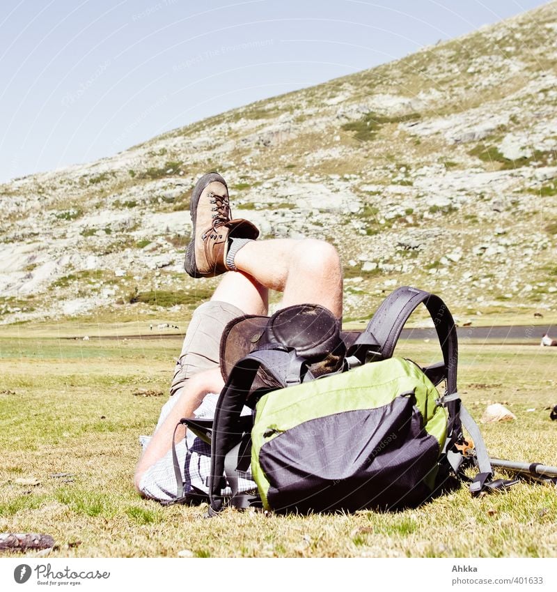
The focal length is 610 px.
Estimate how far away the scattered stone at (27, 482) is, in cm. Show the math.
Opposite edges: (14, 481), (40, 482)
True size ≈ 24.5 cm
Size in pixels = √((40 − 14)² + (482 − 481)²) = 26 px
Distance from the camera = focal length × true size ÷ size in pixels = 610 × 24.5 ÷ 26 = 574.8 cm
